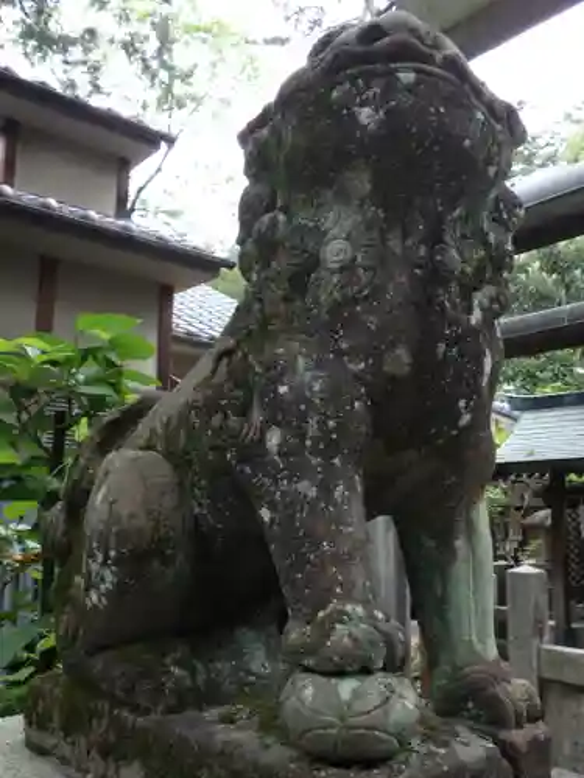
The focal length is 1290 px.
The range from the camera to the carved stone ball is 6.4 ft.
The span of the carved stone ball along its longest direction is 0.7 ft.
